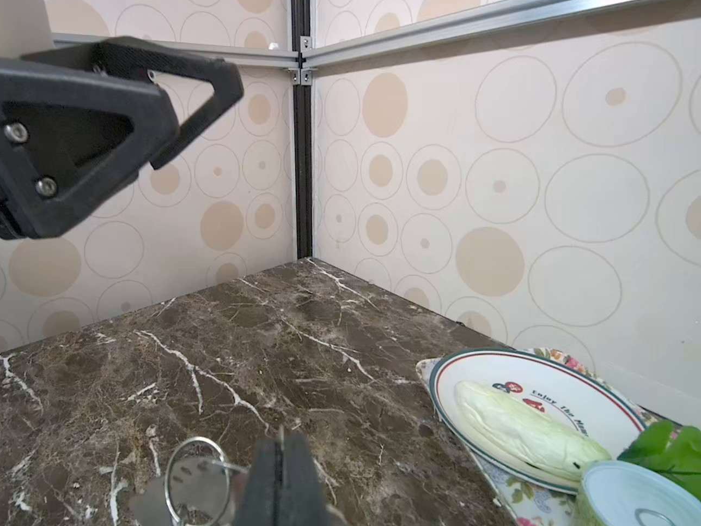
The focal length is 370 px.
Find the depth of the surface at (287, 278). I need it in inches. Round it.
About 30 inches
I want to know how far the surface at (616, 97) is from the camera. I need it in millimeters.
About 478 millimeters
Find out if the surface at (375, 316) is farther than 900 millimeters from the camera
No
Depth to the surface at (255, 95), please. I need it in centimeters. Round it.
About 75 centimeters
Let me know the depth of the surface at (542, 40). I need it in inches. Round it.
About 20 inches
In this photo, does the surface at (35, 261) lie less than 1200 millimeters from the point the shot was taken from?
Yes
